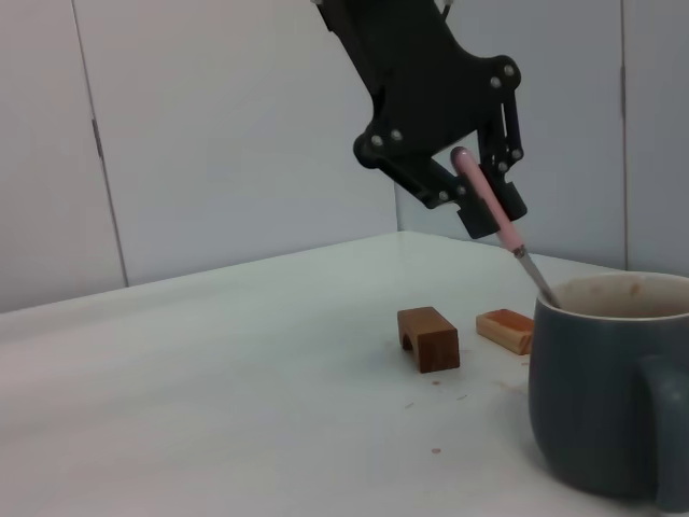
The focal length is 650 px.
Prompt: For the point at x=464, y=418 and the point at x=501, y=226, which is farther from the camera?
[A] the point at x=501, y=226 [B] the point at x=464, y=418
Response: B

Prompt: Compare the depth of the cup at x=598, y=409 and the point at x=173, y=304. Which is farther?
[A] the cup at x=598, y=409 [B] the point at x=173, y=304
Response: B

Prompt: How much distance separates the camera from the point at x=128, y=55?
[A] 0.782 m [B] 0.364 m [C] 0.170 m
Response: A

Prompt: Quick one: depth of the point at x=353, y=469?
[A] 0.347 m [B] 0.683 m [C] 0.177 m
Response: A

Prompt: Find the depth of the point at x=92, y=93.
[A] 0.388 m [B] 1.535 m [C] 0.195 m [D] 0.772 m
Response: D

